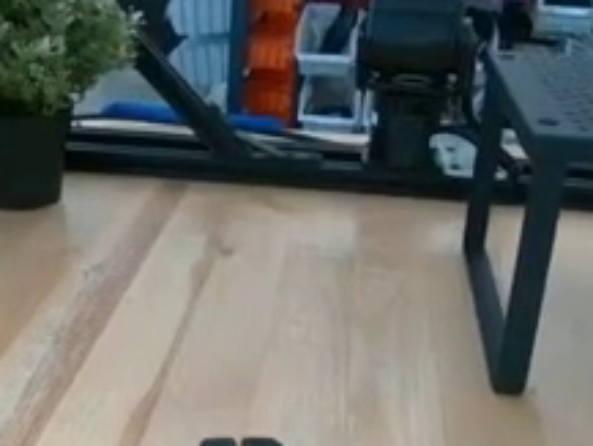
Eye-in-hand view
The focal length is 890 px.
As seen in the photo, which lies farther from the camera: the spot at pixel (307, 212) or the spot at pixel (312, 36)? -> The spot at pixel (312, 36)
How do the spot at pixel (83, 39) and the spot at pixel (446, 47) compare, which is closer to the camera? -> The spot at pixel (83, 39)
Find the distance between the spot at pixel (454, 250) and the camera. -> ~66.0 cm
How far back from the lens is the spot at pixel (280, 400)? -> ~44.5 cm
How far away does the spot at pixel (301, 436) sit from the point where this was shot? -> ~41.6 cm
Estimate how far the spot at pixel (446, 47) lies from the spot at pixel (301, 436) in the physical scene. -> ~39.9 cm
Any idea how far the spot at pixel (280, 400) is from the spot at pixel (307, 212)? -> ~28.7 cm
